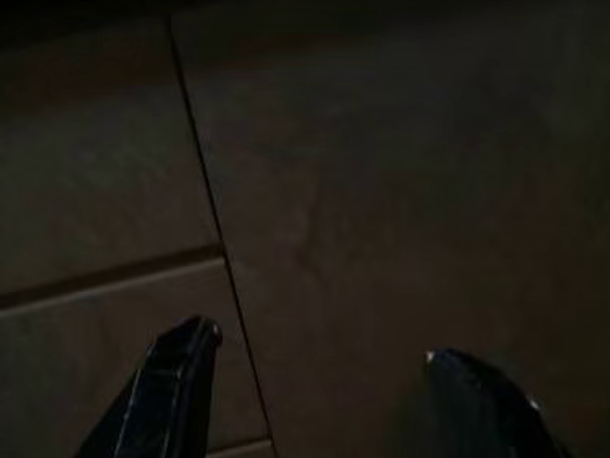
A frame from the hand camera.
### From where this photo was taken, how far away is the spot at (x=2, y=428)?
~557 mm

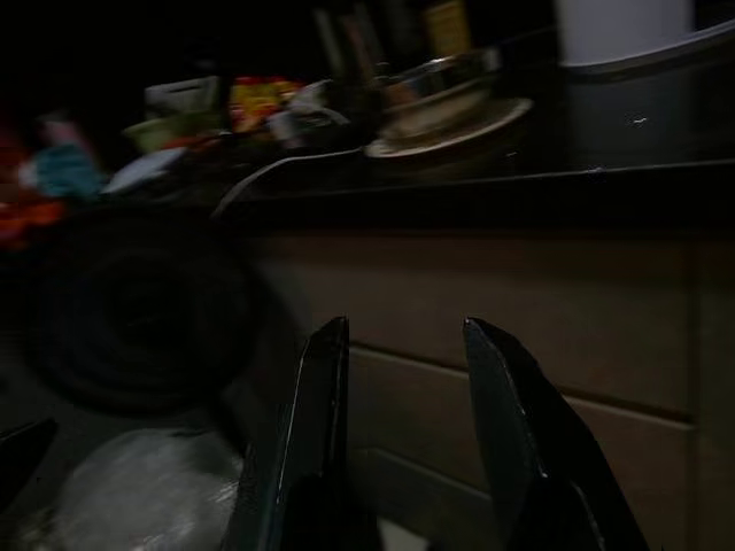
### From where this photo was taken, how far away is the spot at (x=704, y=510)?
~426 mm

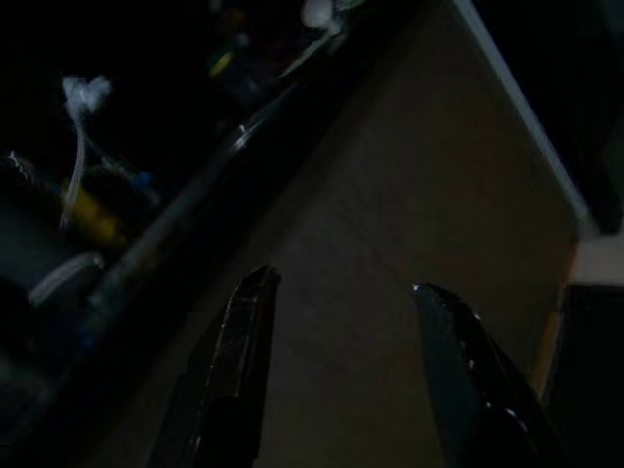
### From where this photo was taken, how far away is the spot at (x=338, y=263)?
~561 mm

